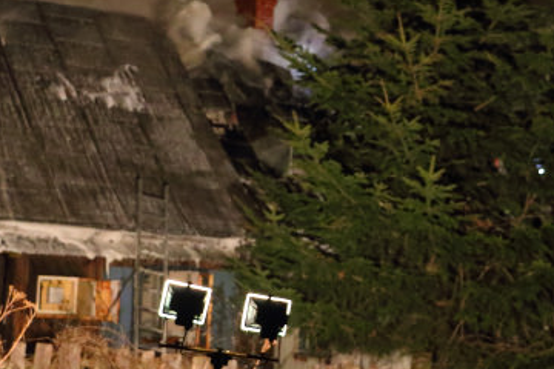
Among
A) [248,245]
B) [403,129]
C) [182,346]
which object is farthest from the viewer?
[248,245]

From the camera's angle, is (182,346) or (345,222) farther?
(345,222)

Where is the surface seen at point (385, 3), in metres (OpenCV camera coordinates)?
(1.59, -2.65, 16.83)

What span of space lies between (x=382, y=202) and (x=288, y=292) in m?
1.88

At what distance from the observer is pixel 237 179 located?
22393mm

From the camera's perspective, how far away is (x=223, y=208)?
21398mm

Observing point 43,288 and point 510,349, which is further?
point 43,288

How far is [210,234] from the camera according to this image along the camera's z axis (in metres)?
20.8

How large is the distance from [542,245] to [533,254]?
0.32m

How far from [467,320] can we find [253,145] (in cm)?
934

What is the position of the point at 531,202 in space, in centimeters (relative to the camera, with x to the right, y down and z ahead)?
(359, 25, 1594)

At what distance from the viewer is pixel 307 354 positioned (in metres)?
21.6

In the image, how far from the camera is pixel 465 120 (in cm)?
1635

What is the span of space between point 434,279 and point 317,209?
194 centimetres

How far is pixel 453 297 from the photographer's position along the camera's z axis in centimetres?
1597

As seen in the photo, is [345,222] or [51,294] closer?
[345,222]

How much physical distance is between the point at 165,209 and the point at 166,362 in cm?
605

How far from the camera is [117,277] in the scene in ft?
71.0

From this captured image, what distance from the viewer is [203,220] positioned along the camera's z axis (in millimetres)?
20972

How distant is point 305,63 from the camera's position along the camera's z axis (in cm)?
1720

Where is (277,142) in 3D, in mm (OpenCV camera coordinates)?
(21, -862, 23471)

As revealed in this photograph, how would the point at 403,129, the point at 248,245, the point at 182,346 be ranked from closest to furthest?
the point at 182,346 < the point at 403,129 < the point at 248,245

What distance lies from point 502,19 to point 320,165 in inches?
130
